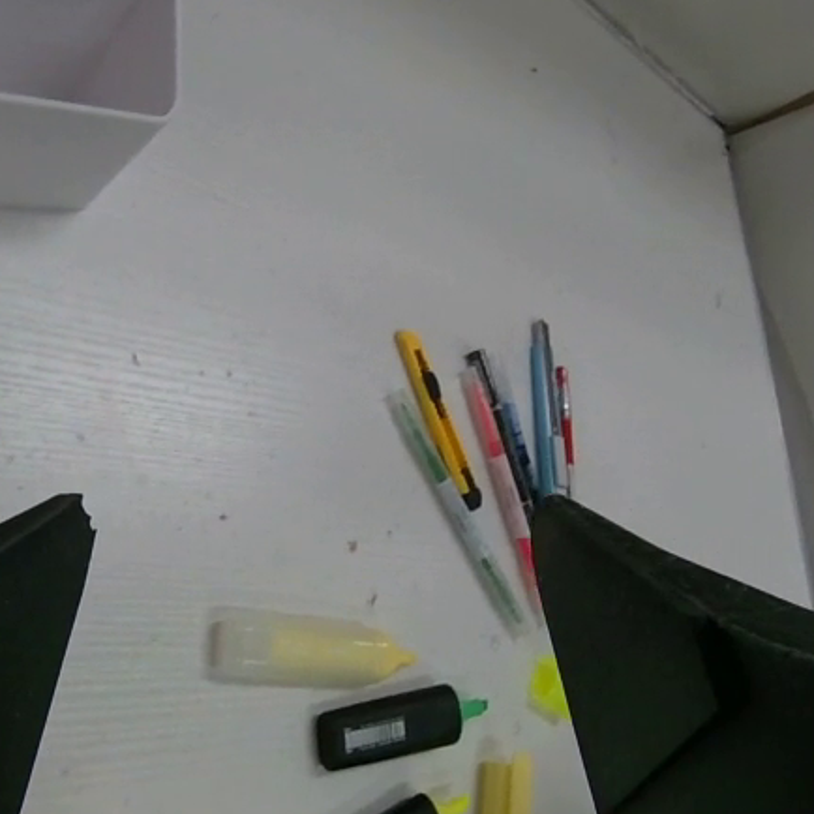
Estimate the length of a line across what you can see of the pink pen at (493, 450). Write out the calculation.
Real size ≈ 14.0 cm
Edge pixels: (468, 368), (539, 601)
Size in pixels = √((539 − 468)² + (601 − 368)²) = 244 px
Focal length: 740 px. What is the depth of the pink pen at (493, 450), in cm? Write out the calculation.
Distance from the camera = focal length × real size / size in pixels = 740 × 14.0 / 244 = 42.5 cm
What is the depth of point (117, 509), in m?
0.275
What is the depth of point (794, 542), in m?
0.698
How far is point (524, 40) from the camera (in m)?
0.565
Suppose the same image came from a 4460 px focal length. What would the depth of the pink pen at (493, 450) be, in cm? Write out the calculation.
Distance from the camera = focal length × real size / size in pixels = 4460 × 14.0 / 244 = 255.9 cm
